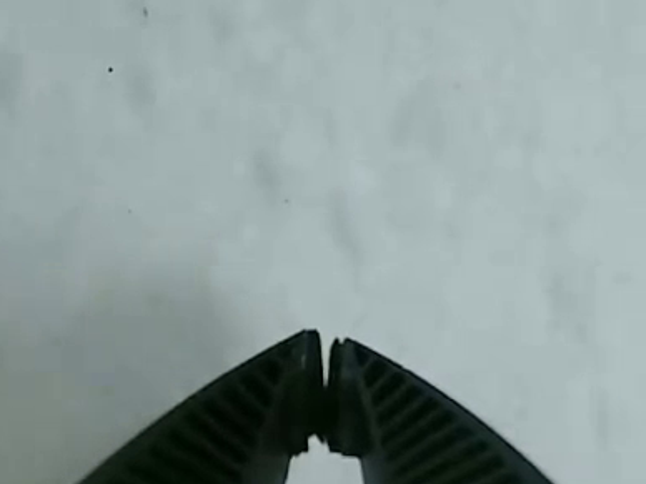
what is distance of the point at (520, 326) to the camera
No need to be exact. 18 centimeters
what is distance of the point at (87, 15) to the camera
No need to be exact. 16 centimeters
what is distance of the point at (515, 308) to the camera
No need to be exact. 18 centimeters
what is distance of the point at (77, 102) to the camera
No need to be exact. 16 centimeters
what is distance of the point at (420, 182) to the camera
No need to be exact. 18 centimeters
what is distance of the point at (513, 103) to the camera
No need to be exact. 19 centimeters
